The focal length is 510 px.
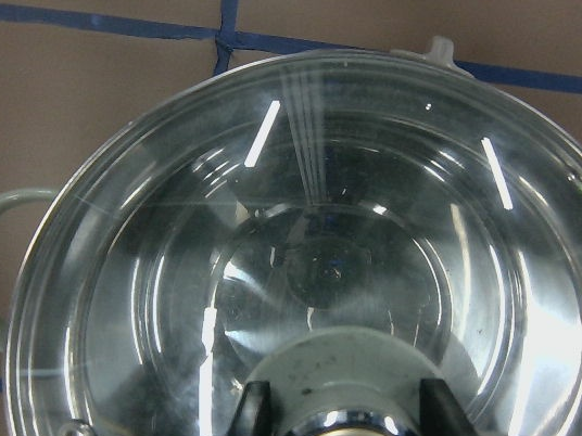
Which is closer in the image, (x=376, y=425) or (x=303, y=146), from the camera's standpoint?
(x=376, y=425)

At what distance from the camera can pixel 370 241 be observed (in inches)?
9.94

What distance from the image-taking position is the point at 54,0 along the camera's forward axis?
308mm

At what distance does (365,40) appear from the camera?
0.300m

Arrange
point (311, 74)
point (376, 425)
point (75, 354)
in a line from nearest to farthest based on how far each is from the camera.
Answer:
1. point (376, 425)
2. point (311, 74)
3. point (75, 354)

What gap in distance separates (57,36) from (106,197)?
173 millimetres

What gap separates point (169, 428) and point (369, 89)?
0.571 feet

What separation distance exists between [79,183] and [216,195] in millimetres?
60

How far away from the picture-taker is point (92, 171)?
18.3cm

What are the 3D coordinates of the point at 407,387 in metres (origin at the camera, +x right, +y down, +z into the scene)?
(0.034, 0.049, 0.145)

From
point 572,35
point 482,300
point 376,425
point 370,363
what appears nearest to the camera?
point 376,425

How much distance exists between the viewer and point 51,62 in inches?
12.29

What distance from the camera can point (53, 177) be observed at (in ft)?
1.052

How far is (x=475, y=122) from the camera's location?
0.609ft

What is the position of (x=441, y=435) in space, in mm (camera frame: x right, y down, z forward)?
(39, 56, 128)

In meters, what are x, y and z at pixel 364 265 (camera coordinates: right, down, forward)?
(0.037, 0.024, 0.256)

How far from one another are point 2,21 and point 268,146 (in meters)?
0.213

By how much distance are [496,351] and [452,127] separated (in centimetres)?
11.7

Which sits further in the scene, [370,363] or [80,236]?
[80,236]

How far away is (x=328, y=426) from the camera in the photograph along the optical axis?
125 millimetres

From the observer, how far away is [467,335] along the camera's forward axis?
25.1 cm

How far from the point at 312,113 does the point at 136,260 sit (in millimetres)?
97

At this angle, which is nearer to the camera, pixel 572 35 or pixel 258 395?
pixel 258 395
